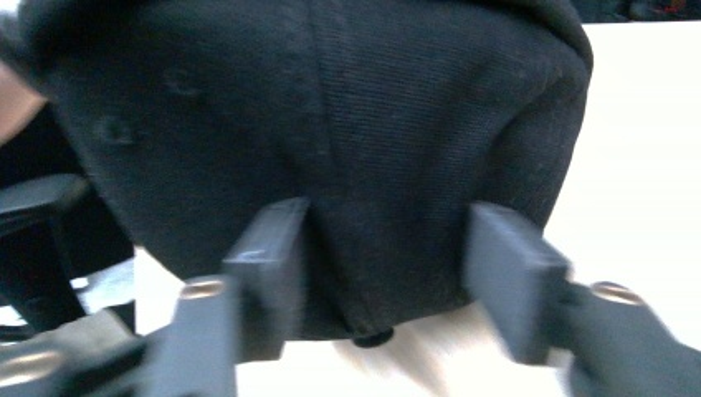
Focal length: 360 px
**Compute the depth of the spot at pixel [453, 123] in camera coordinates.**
about 9.2 centimetres

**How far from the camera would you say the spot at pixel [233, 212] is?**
about 10.0 centimetres

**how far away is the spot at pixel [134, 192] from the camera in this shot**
about 9.8 centimetres

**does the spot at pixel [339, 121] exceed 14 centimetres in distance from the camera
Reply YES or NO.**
NO

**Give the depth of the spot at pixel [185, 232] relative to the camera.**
about 10.4 centimetres

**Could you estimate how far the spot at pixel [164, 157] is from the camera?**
about 9.2 centimetres

